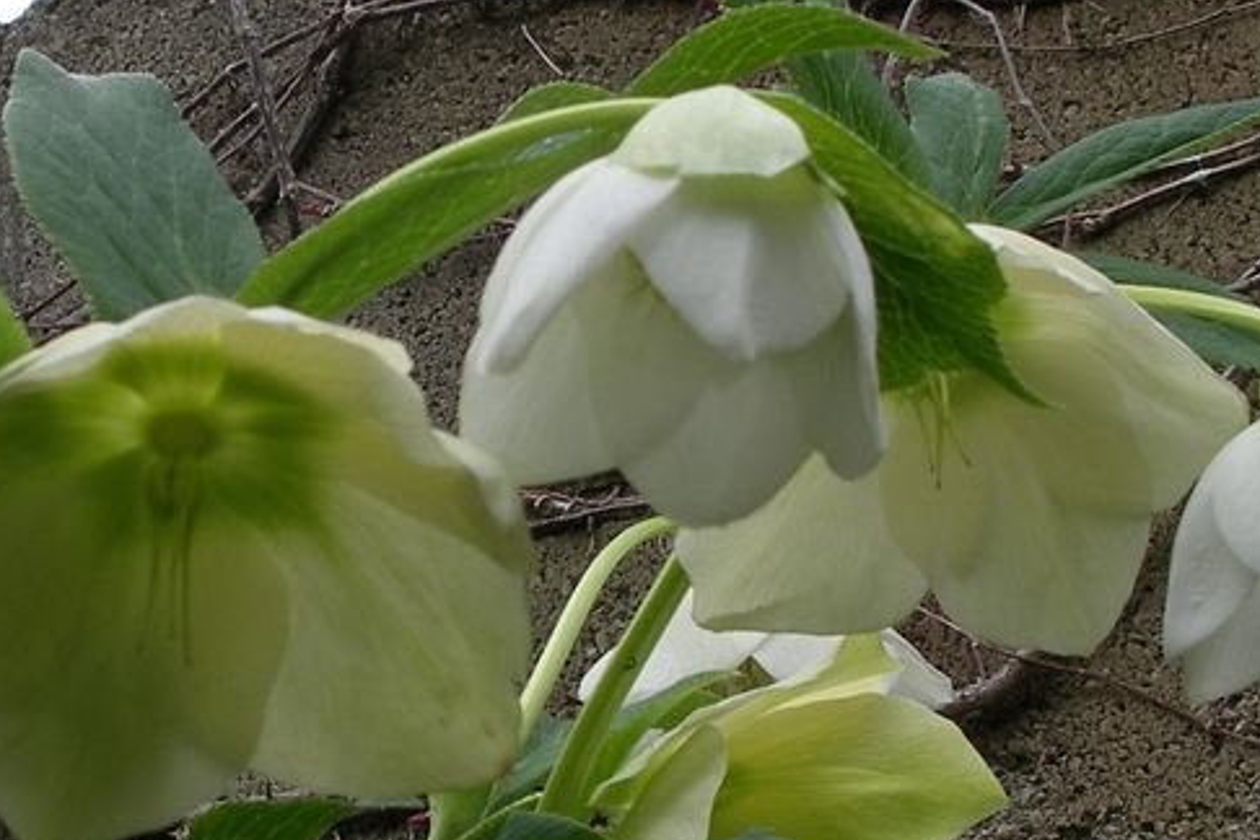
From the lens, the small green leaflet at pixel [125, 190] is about three hundred twenty-four millimetres away.
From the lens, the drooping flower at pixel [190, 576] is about three hundred seven millimetres away.
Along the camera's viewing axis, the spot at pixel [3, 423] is two hundred eighty-nine millimetres out.
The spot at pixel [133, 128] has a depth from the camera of three hundred thirty millimetres.
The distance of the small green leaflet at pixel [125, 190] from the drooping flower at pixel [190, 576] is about forty-one millimetres.
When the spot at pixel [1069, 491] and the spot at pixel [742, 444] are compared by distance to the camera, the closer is the spot at pixel [742, 444].
